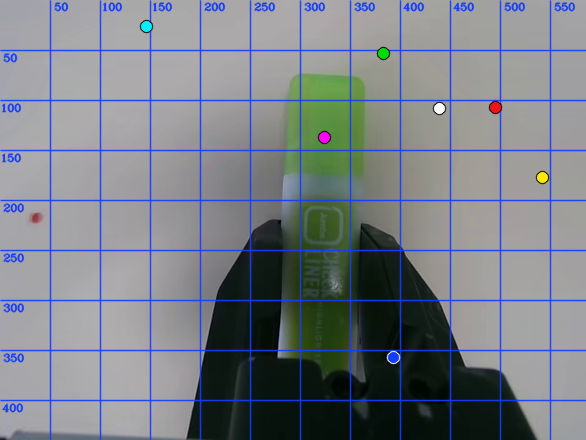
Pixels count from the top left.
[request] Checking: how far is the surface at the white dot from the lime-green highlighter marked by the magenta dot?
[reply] about 1.7 in
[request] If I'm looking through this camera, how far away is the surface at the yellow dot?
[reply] about 4.5 in
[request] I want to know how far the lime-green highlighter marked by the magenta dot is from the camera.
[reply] about 4.3 in
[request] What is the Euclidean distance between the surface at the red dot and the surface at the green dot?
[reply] about 1.6 in
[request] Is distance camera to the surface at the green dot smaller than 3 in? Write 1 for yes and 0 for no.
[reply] 0
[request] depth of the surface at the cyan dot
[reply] about 5.3 in
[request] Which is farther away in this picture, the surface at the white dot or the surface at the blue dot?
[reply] the surface at the white dot
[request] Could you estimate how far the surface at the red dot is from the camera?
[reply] about 4.6 in
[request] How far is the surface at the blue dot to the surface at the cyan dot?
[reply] about 5.5 in
